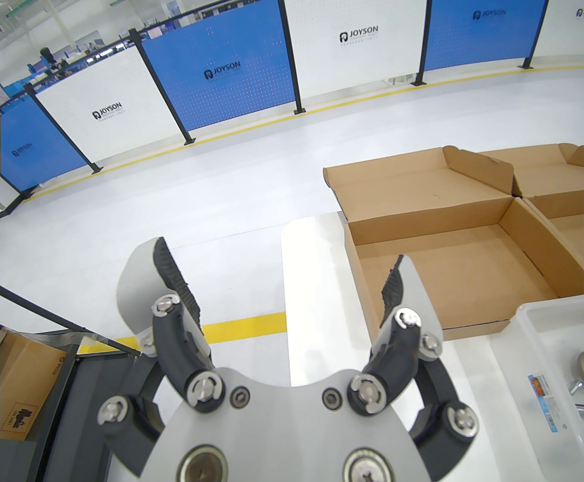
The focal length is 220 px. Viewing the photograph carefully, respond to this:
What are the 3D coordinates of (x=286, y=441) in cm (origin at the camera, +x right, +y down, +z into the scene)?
(0.1, 5.7, 6.1)

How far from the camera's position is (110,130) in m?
2.471

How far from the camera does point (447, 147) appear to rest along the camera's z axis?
53.7 centimetres

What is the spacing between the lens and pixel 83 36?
326.2cm

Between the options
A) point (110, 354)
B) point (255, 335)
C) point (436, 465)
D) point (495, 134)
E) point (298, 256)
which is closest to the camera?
point (436, 465)

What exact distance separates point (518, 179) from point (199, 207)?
1.768 metres

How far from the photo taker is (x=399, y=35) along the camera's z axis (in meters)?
2.002

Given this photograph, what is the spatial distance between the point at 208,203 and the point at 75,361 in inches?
50.57

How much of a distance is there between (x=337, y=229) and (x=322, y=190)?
1.123 m

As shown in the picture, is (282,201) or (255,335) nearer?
(255,335)

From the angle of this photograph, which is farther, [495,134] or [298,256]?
[495,134]

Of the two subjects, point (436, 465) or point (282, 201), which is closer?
point (436, 465)

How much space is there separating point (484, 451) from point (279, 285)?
0.999 metres

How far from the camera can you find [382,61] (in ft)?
7.132

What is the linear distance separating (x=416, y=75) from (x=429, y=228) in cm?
289.2

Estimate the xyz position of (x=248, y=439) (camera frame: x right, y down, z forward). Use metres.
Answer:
(-0.010, 0.056, 0.061)

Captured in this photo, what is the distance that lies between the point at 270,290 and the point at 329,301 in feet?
2.648

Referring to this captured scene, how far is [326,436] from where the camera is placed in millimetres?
62

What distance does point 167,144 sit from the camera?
8.892ft

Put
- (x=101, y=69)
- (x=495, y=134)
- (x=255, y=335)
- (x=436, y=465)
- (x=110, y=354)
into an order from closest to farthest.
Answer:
(x=436, y=465) → (x=110, y=354) → (x=255, y=335) → (x=495, y=134) → (x=101, y=69)

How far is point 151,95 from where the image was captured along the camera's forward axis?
2.243 metres

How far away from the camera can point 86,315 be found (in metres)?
1.298

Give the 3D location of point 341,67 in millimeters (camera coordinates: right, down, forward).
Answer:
(620, -1858, 2198)
